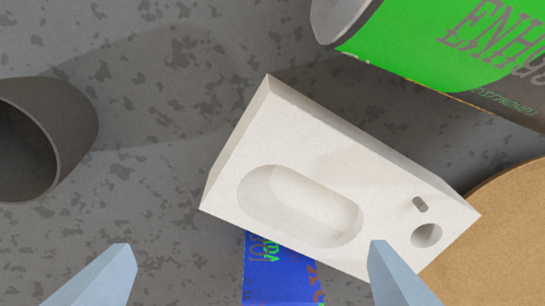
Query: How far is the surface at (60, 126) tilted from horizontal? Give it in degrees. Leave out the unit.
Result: 88
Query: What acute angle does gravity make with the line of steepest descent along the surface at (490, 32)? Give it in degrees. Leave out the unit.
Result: 55
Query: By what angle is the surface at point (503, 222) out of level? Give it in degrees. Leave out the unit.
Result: 0
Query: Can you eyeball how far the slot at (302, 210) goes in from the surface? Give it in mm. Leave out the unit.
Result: 8
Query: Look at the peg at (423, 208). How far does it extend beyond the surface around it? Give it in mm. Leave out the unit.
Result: 6
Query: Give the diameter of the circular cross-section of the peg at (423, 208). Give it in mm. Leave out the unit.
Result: 4
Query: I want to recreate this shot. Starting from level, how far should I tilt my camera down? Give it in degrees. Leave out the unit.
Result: 64
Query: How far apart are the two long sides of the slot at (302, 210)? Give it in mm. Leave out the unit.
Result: 29
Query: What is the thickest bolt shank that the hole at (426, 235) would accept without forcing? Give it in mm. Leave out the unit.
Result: 15
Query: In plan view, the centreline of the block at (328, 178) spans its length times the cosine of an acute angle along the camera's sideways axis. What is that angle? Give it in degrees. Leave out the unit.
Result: 31
